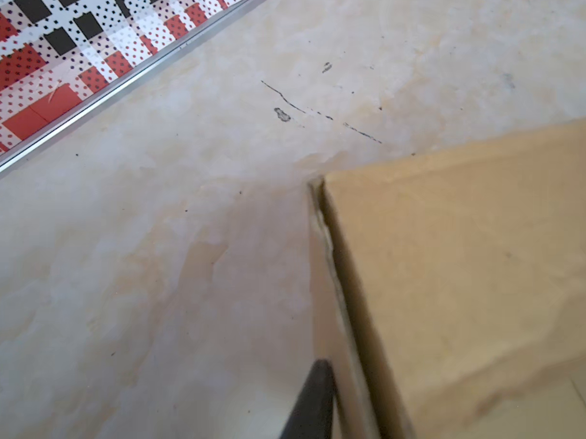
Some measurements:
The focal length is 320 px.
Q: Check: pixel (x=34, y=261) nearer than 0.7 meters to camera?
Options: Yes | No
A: Yes
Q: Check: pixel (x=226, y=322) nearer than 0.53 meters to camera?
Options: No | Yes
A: Yes
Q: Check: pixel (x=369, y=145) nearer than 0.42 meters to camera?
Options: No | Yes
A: Yes
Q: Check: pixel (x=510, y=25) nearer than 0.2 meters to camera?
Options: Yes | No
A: No
